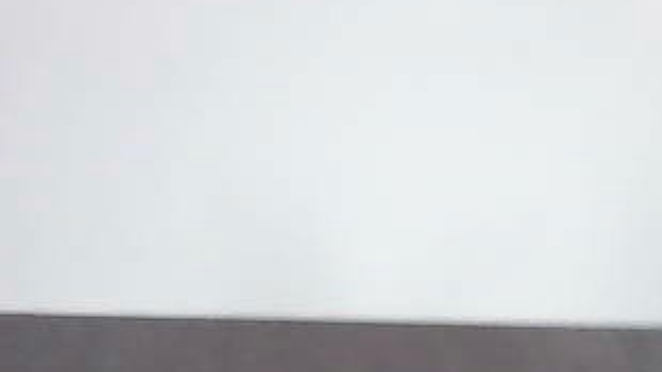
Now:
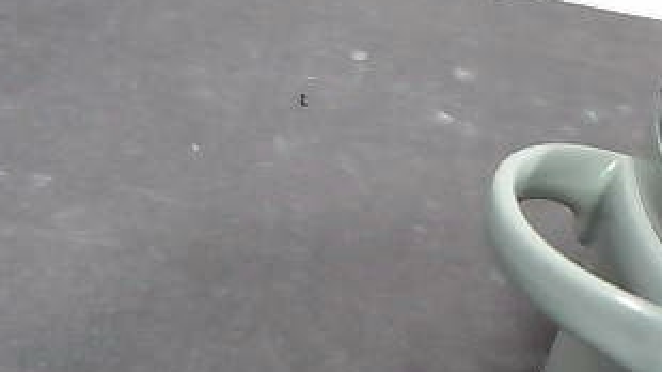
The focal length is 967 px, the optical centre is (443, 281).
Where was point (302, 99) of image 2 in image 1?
out of view
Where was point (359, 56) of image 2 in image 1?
out of view
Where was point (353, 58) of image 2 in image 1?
out of view
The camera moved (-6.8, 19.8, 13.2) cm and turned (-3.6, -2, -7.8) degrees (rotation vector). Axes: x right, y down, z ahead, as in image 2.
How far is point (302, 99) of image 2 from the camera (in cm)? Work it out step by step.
Same point in image 1: out of view, so can't triangulate
Estimated depth ≈ 50.5 cm
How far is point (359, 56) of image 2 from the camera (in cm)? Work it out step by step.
Same point in image 1: out of view, so can't triangulate
Estimated depth ≈ 56.6 cm
